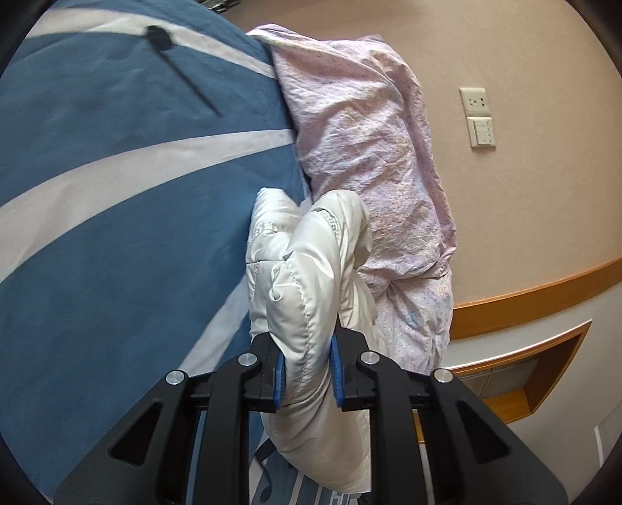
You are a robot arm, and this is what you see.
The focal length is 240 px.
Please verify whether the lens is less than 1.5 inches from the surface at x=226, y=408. Nope.
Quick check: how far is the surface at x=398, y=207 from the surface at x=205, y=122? 15.6 inches.
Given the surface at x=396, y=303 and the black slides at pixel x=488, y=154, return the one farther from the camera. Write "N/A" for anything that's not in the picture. N/A
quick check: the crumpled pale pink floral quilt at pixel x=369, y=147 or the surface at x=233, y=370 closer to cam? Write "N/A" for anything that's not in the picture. The surface at x=233, y=370.
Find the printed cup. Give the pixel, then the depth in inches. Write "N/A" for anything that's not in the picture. N/A
